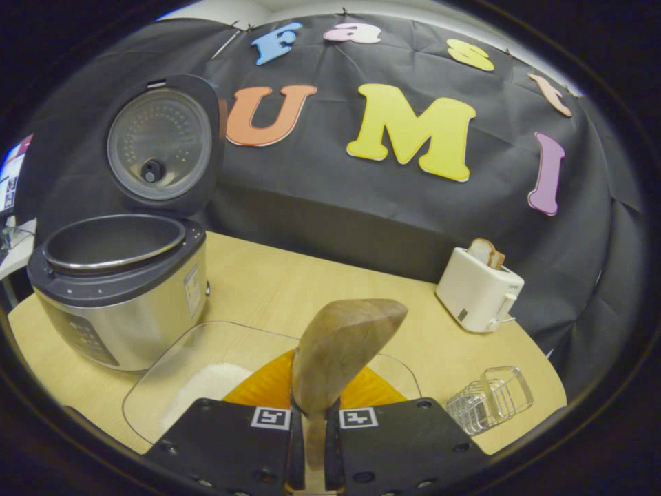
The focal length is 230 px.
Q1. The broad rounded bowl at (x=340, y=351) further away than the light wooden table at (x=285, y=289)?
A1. No

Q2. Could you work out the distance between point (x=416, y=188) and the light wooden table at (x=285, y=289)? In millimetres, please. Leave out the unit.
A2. 460

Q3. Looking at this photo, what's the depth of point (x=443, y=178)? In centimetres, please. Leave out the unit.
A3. 55.5

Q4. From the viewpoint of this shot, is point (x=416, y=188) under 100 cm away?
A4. Yes

